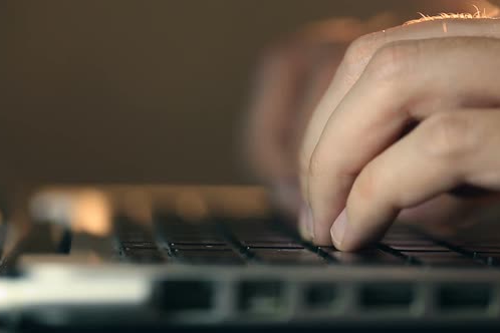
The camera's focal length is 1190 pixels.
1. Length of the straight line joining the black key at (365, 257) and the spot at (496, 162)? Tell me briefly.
The distance is about 0.030 m.
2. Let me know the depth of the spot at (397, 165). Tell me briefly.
Close to 0.221 m.
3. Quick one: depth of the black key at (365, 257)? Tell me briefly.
It's roughly 0.223 m from the lens.
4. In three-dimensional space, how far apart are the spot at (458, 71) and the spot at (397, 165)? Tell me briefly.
Close to 0.021 m.
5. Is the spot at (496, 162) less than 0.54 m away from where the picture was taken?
yes
